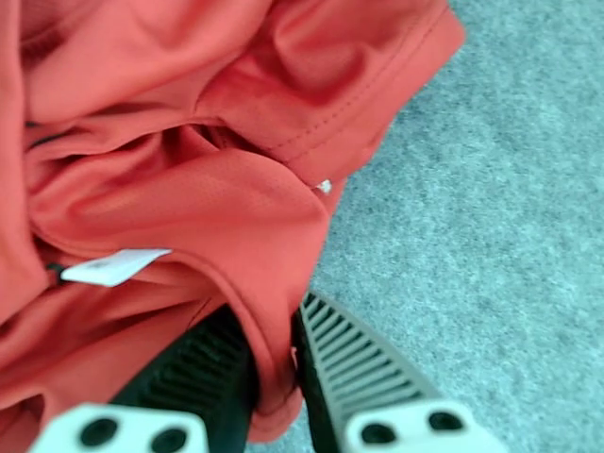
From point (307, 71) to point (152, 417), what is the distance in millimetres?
98

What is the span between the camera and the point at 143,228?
4.69 inches

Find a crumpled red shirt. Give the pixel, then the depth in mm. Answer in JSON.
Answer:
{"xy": [171, 160], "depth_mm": 133}

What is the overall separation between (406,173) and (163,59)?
9.6cm

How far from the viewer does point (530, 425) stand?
161 mm

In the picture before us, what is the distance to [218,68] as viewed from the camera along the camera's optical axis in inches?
5.03

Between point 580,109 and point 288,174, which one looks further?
point 580,109

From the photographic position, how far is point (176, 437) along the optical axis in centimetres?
7.2

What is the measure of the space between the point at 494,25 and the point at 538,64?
24 millimetres

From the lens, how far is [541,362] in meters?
0.163

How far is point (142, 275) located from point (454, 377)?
0.388ft

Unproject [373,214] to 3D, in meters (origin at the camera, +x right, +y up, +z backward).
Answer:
(0.030, 0.003, -0.162)

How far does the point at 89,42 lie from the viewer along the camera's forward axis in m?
0.108

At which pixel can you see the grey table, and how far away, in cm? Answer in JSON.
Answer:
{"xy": [490, 207], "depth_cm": 16.7}

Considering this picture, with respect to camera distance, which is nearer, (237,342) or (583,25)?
(237,342)

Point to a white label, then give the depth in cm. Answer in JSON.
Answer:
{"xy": [113, 268], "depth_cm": 11.6}

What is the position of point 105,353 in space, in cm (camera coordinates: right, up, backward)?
(-5.2, -3.6, -11.9)

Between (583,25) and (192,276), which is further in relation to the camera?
(583,25)

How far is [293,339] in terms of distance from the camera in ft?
0.373

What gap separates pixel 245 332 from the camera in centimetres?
10.4
